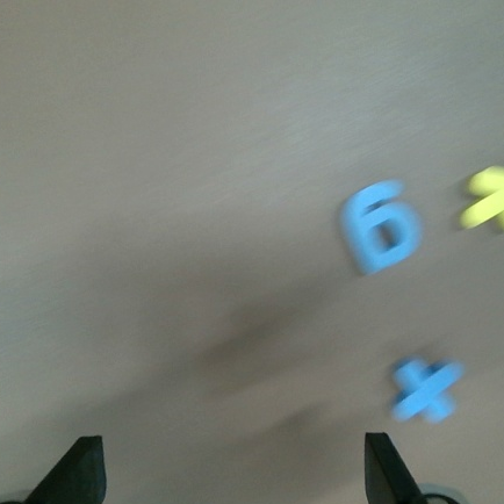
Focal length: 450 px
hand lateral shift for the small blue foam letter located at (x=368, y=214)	right 5.3 cm
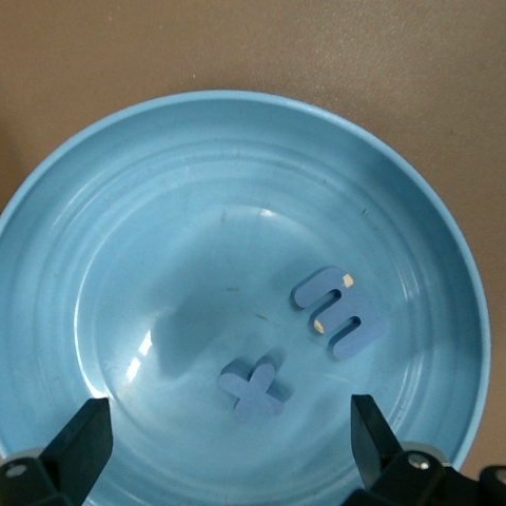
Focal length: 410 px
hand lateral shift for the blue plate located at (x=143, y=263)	left 3.8 cm
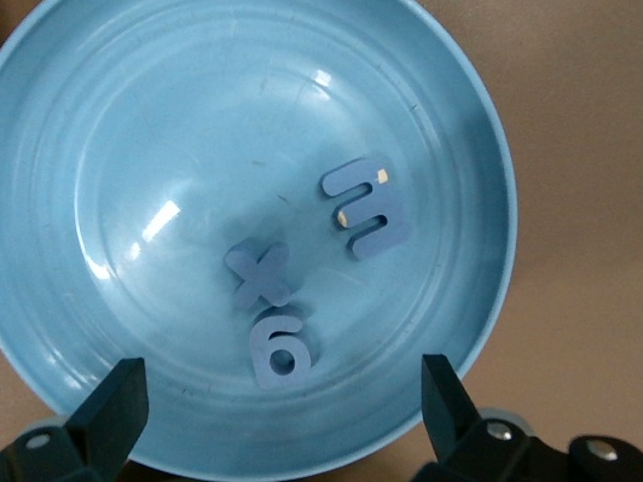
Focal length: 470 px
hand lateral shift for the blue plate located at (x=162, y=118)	left 4.8 cm
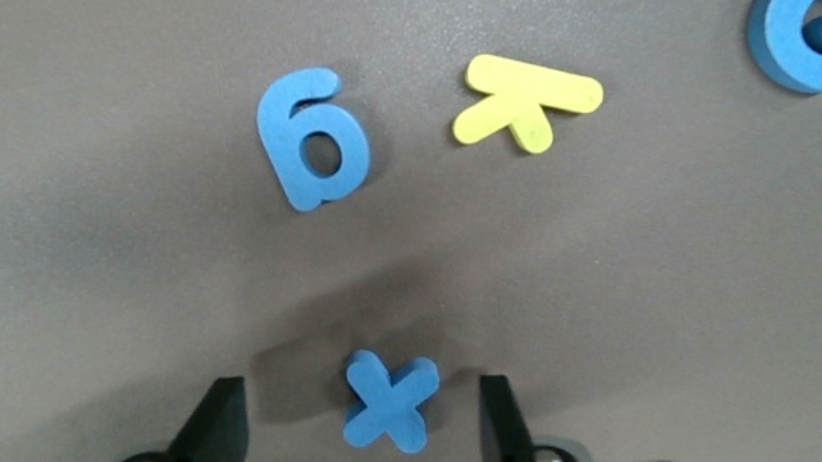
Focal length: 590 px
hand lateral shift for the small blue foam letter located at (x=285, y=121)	left 1.7 cm
